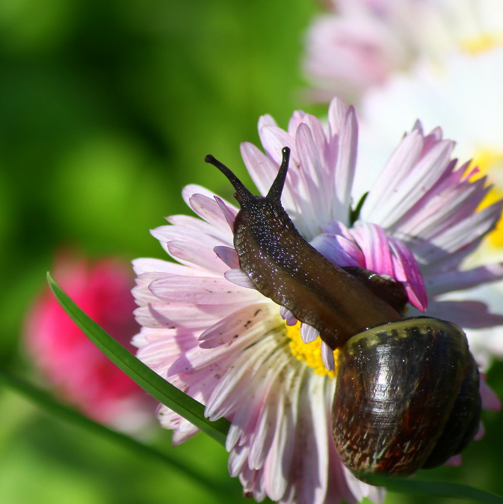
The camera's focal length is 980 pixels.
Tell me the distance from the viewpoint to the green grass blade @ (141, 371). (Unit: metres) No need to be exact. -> ~0.10 m
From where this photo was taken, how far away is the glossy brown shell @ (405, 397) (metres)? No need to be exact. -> ~0.10 m
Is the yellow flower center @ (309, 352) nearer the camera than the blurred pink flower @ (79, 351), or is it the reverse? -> The yellow flower center
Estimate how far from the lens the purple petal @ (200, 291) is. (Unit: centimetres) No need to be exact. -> ~11 cm
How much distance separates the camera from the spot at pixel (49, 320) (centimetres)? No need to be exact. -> ~18 cm
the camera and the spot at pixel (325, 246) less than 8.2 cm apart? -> No
